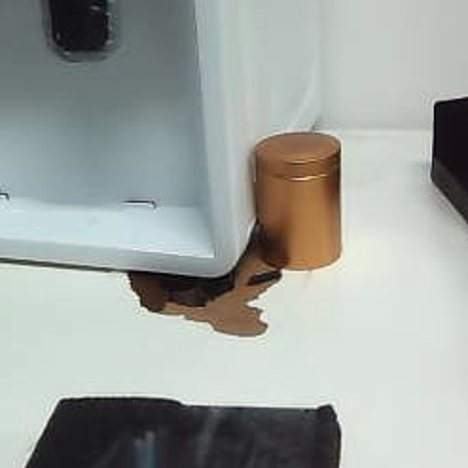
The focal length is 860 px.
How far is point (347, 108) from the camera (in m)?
0.68
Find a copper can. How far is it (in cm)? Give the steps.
Location: (296, 162)
Edge pixels: (297, 133), (297, 268)
Apparent size = 268 - 133 = 135 px
Actual size ~ 7.4 cm
Depth = focal length * actual size / apparent size = 860 * 7.4 / 135 = 47.1 cm
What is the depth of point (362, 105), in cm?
67.6
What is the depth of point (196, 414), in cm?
30.9
